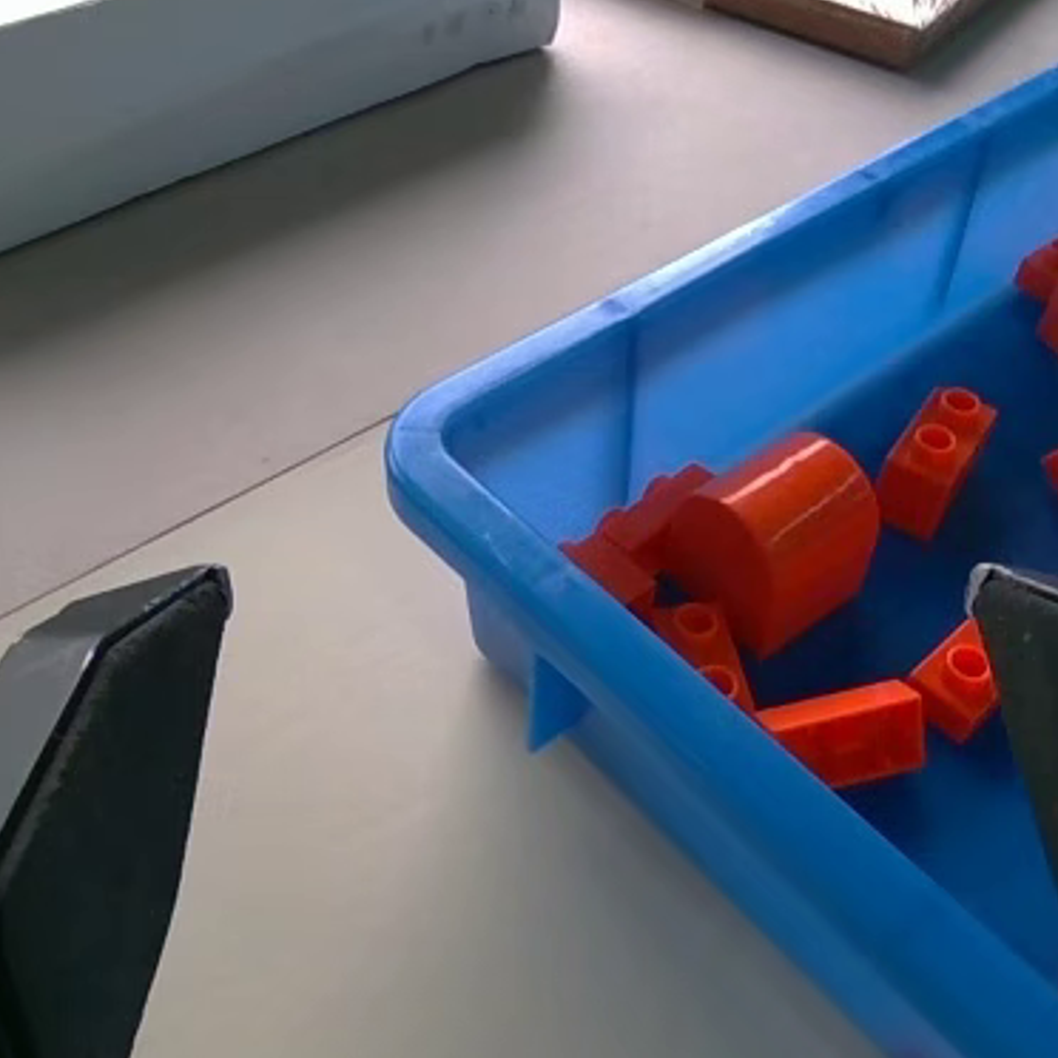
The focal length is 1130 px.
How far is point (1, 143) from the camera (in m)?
0.29
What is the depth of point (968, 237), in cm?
26.8
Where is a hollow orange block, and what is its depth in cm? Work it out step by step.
Location: (857, 732)
Edges: (836, 695), (857, 783)
Span in the image = √((857 - 836)² + (783 - 695)²) = 90 px
Physical span ≈ 1.6 cm
Depth = focal length · physical span / span in the image = 1130 · 1.6 / 90 = 20.1 cm
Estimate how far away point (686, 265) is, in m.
0.21
